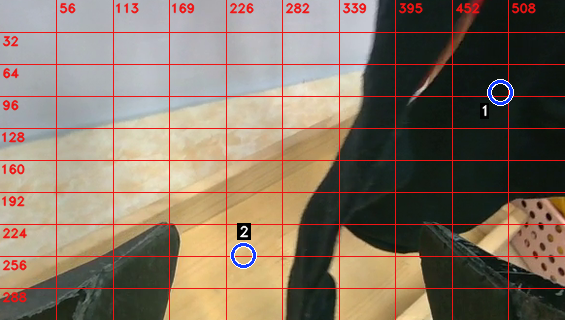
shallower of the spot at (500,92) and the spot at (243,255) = The spot at (500,92).
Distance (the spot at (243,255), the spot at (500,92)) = 0.30 m.
